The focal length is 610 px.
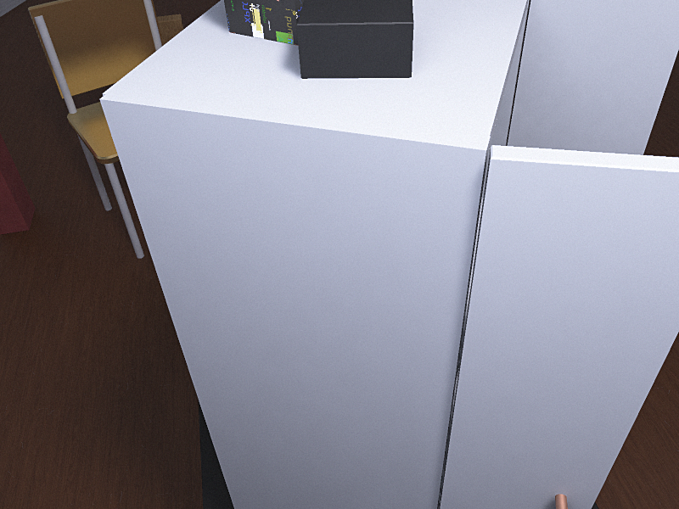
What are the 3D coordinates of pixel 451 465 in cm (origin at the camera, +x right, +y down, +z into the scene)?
(10.1, 19.1, 55.7)

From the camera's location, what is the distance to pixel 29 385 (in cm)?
194.1

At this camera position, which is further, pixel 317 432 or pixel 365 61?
pixel 317 432

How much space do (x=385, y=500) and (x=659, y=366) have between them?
1.114ft

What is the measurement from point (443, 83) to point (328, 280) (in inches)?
6.33

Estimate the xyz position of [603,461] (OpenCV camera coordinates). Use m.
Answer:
(0.218, 0.171, 0.507)

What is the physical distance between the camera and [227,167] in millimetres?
414

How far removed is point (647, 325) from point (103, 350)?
1927 millimetres

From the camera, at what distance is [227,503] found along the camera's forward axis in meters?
0.931

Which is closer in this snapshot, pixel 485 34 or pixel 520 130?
pixel 485 34

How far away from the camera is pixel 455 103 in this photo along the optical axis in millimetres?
386

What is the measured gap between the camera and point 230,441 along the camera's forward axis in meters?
0.675

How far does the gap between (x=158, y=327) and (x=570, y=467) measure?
1.780 meters

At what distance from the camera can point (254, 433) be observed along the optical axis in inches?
25.41

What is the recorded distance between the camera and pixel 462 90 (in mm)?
399

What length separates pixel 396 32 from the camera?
15.53 inches

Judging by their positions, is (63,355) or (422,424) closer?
(422,424)

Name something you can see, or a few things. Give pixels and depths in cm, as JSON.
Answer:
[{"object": "box", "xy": [356, 39], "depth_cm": 39.9}]
